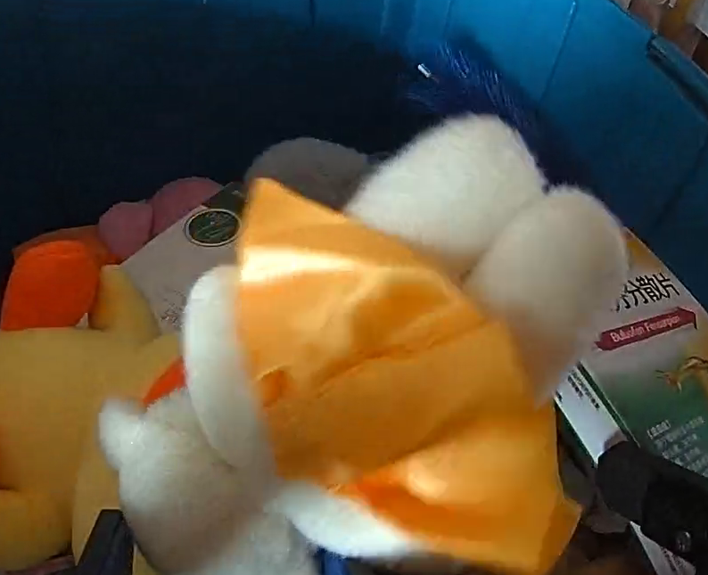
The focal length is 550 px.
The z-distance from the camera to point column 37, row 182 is 32.3 cm.
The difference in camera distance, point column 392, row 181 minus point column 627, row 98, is -15.2 cm.
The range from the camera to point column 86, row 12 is 26.5 cm.
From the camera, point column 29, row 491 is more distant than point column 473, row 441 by 4.6 cm.
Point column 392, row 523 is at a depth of 8.3 cm.
